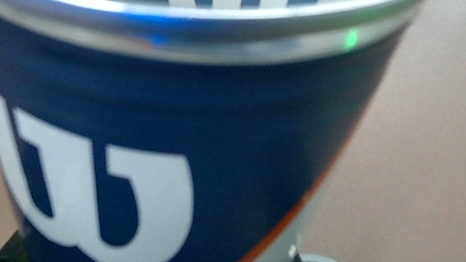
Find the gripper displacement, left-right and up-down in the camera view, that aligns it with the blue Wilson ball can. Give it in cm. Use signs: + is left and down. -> -1.0, -8.1
